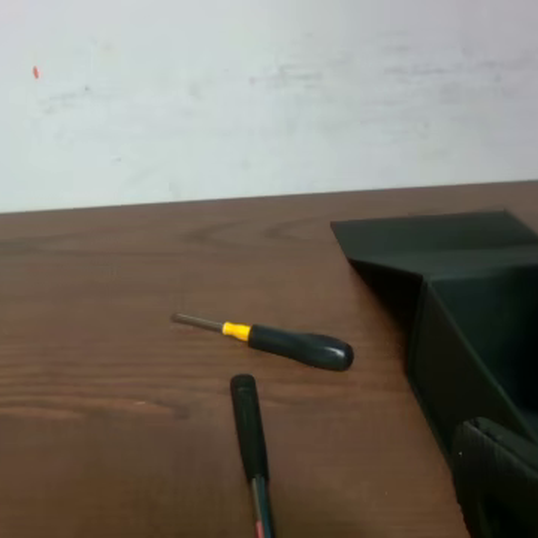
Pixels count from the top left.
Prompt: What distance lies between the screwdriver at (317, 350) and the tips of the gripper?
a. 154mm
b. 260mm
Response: b

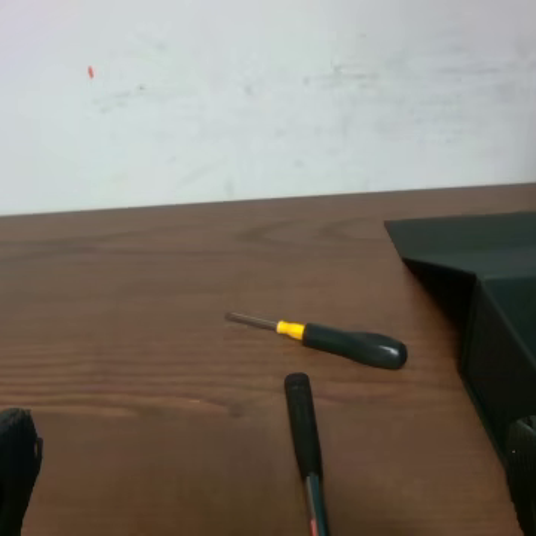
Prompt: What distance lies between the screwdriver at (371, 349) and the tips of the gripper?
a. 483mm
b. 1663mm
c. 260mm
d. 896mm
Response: c

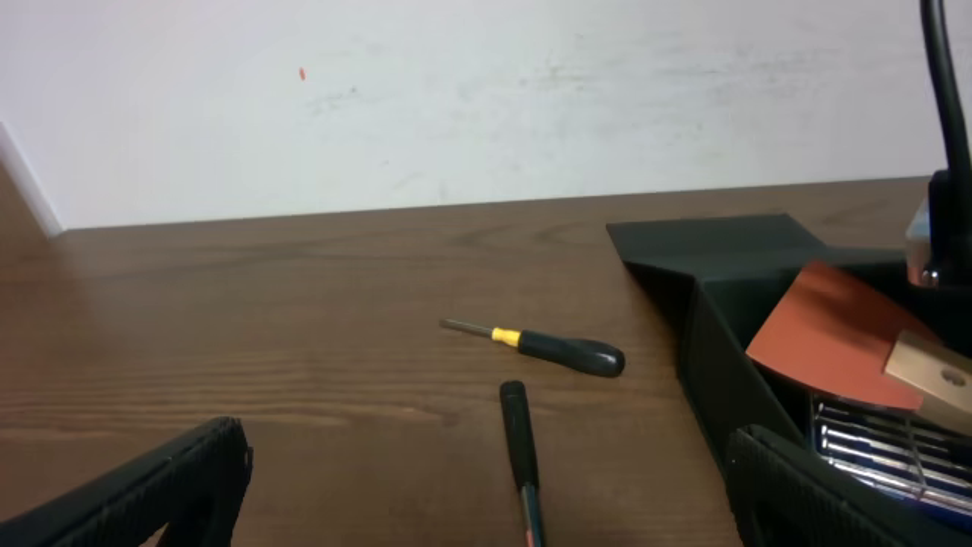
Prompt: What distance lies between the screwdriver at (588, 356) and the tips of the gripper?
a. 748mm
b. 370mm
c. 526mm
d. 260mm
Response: d

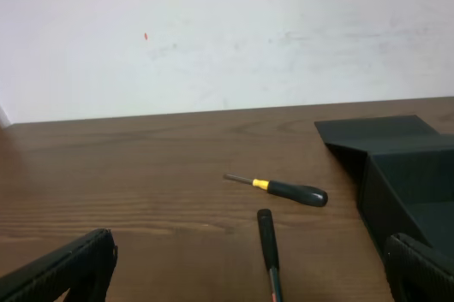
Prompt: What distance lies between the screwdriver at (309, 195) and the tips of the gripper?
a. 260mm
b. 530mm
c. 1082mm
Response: a

